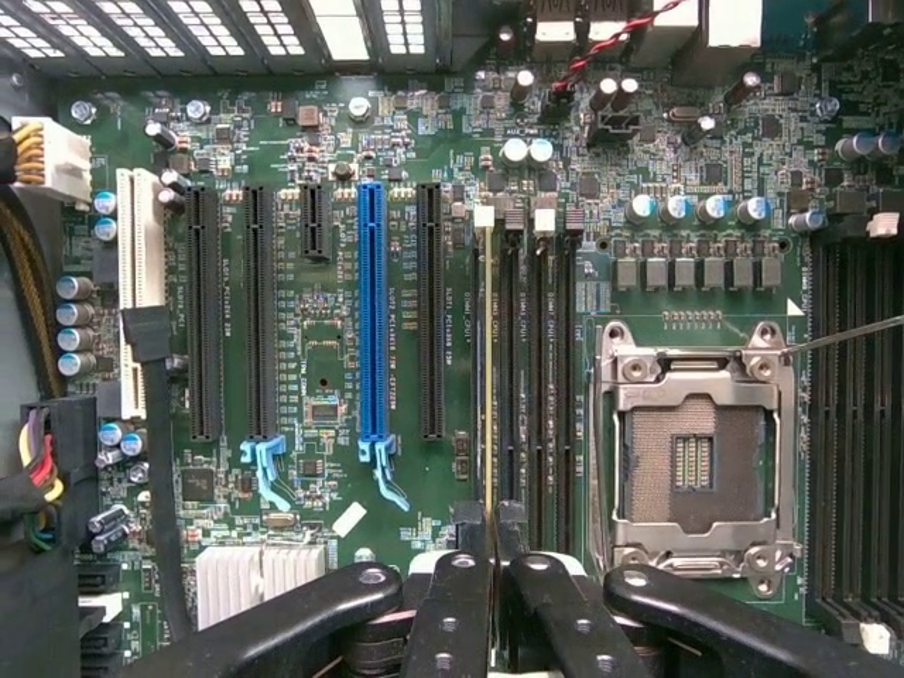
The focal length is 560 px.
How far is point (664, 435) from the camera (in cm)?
20.2
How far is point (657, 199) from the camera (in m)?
0.202
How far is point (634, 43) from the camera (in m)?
0.187
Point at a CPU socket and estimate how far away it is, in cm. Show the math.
Position in the image: (692, 473)
Endpoints: (595, 459), (795, 459)
Apparent span = 795 - 595 = 200 px
Physical span ≈ 7.5 cm
Distance = focal length * physical span / apparent span = 560 * 7.5 / 200 = 21.0 cm
